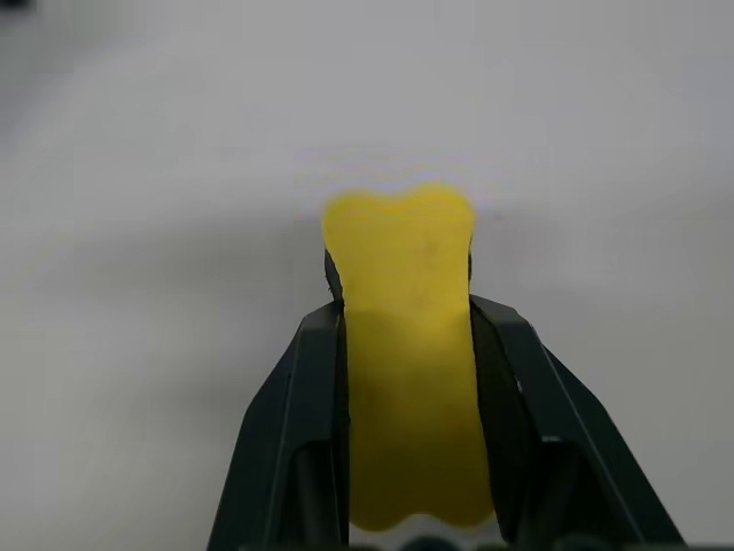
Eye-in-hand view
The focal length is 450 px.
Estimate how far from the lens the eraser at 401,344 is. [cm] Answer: Depth: 8.8 centimeters.
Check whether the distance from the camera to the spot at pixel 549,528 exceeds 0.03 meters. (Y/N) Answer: Y
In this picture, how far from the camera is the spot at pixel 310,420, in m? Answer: It's roughly 0.062 meters from the lens.
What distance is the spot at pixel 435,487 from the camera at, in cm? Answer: Maybe 7.8 centimeters.
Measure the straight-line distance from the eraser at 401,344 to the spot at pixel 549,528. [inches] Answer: Looks like 1.5 inches.
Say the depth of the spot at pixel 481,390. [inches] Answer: Maybe 3.2 inches.
